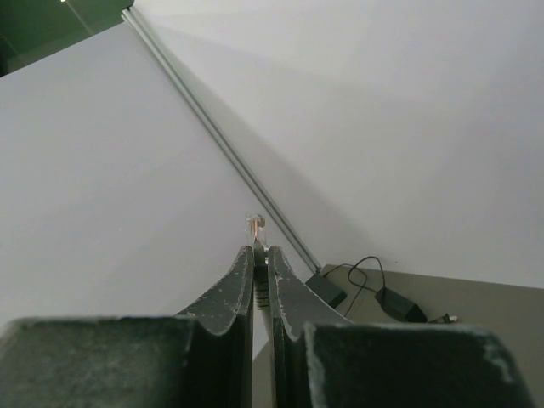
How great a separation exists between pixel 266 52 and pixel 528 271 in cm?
66.8

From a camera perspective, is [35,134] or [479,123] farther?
[35,134]

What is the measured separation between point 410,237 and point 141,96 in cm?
77.3

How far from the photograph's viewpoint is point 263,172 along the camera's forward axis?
997 millimetres

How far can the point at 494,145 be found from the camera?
516 mm

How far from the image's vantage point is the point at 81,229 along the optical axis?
0.798 m

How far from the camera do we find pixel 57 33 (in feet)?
6.439

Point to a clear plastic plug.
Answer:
(255, 224)

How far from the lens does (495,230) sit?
614 mm

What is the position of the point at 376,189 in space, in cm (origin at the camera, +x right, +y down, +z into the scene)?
(23.4, -3.8, 74.1)

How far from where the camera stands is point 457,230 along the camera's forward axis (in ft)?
2.205

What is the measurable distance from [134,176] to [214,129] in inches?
10.26

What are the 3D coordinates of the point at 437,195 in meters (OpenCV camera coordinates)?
(0.323, -0.021, 0.647)

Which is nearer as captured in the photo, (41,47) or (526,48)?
(526,48)

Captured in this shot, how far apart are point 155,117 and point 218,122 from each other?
17.5cm

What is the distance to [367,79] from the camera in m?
0.579

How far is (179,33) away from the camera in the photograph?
0.815 m

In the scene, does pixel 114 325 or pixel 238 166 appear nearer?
pixel 114 325
